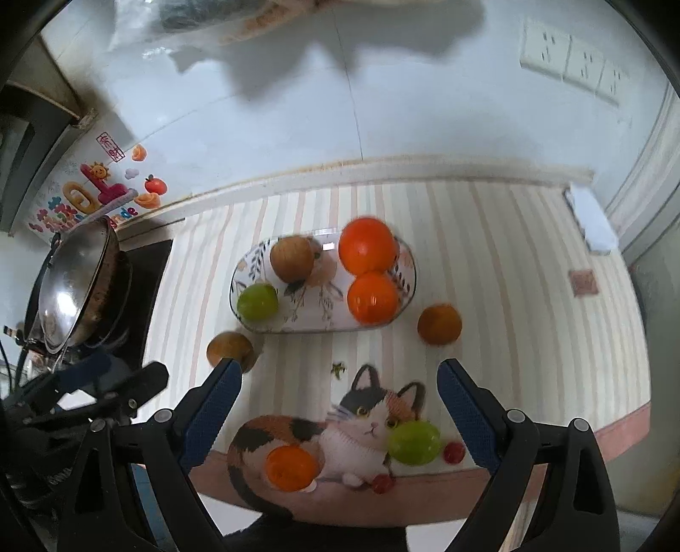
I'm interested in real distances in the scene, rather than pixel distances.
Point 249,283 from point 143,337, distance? 0.266 meters
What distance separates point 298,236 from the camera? 0.355 meters
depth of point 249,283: 0.398 meters
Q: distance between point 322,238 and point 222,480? 0.406 meters
